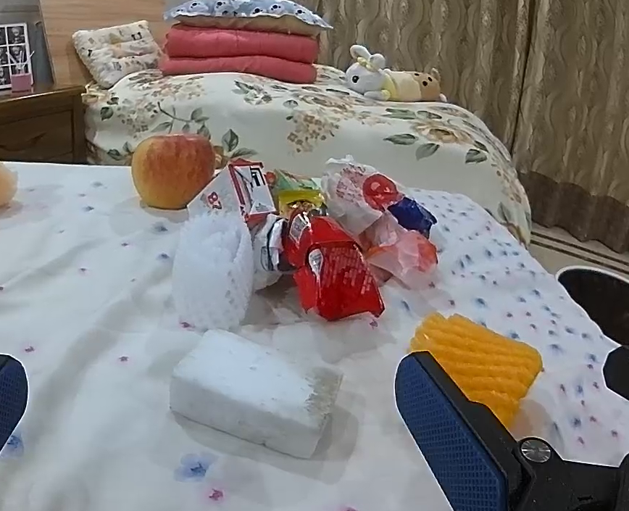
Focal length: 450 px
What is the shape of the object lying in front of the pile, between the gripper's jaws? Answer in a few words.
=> A rectangular block
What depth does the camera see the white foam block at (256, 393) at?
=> 0.20 metres
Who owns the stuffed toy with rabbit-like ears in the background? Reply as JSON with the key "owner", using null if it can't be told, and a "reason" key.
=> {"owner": null, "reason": "The photo can't show who owns the toy."}
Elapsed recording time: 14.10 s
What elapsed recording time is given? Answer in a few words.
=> 14.10 s
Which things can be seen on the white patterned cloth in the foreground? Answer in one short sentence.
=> There is an apple, a pile of crumpled wrappers, a white foam net, a white block, a yellow-orange foam net and part of a round item at the left edge.
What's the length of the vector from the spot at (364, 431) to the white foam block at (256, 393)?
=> 0.07 metres
